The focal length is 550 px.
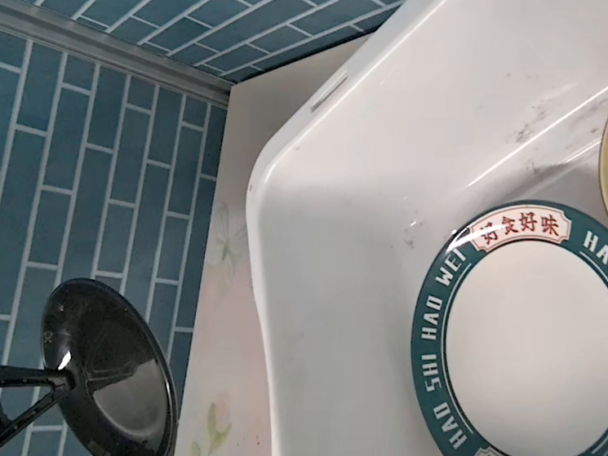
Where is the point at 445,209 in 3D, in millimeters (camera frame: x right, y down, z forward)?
(116, -14, 433)

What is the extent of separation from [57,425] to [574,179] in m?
0.67

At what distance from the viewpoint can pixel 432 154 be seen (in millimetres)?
399

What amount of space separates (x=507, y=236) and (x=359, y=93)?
136 mm

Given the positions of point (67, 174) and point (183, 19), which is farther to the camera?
point (67, 174)

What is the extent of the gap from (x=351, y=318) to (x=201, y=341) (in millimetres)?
402

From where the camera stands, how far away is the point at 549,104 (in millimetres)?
354

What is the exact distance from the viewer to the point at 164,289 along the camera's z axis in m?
0.81

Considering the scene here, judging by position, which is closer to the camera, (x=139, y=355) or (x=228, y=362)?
(x=139, y=355)

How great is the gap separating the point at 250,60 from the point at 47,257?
34.8 cm

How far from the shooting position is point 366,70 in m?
0.33

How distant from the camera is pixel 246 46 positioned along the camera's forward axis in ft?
2.29

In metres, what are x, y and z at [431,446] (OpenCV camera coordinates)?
(0.093, 0.146, 0.392)

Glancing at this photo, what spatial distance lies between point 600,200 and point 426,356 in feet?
0.52

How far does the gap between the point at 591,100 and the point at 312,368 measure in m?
0.25

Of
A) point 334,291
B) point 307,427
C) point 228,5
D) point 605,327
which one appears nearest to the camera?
point 605,327

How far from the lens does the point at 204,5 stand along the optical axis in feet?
1.99

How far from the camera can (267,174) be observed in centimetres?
39.8

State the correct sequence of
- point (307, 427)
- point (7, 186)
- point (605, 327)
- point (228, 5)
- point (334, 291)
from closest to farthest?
point (605, 327) → point (307, 427) → point (334, 291) → point (228, 5) → point (7, 186)

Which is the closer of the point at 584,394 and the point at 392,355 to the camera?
the point at 584,394

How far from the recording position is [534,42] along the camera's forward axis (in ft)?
1.01

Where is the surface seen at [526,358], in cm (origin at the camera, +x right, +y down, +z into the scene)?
(14.6, 7.9, 34.8)

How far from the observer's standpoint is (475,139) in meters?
0.39
